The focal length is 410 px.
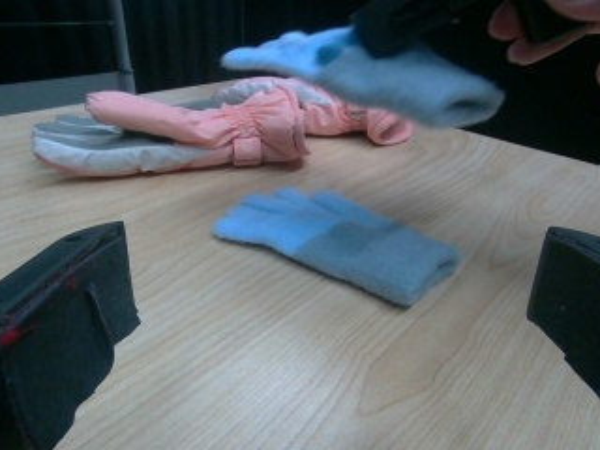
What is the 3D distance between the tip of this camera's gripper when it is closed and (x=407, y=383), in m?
0.08

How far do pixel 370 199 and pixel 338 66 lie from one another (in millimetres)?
125

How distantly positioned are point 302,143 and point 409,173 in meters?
0.10

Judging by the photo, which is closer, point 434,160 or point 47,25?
point 434,160

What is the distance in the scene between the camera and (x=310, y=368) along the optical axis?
16.4cm

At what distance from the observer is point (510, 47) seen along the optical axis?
195mm

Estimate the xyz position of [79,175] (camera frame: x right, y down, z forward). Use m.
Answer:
(-0.159, -0.036, 0.290)

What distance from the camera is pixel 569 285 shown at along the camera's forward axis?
82 millimetres

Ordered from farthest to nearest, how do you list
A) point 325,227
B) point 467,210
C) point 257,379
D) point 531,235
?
point 467,210 → point 531,235 → point 325,227 → point 257,379

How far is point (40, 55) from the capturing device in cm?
140.4

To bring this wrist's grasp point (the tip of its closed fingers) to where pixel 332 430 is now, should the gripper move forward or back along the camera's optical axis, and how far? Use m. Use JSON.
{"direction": "forward", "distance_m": 0.028}

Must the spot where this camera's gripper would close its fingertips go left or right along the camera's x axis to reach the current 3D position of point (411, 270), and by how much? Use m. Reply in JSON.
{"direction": "right", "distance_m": 0.046}

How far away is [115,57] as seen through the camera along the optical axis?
4.980ft

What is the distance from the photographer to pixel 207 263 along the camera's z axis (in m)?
0.22

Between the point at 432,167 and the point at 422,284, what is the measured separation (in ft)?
0.60

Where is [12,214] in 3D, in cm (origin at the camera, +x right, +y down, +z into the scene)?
(-18.2, -0.7, 25.3)

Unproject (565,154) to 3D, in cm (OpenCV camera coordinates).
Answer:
(27.3, -7.2, 42.1)

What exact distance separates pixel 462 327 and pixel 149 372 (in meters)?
0.14

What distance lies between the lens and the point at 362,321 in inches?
7.43

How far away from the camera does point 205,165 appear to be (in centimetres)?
32.2

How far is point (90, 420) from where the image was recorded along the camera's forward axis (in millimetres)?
139

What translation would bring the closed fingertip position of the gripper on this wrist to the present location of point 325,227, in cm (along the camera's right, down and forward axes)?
(0.7, -0.6, 11.8)

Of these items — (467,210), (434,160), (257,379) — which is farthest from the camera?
(434,160)

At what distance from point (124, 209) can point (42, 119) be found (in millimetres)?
245

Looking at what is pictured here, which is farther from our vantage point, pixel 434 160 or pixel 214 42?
pixel 214 42

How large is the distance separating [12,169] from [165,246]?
0.574ft

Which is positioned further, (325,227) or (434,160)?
(434,160)
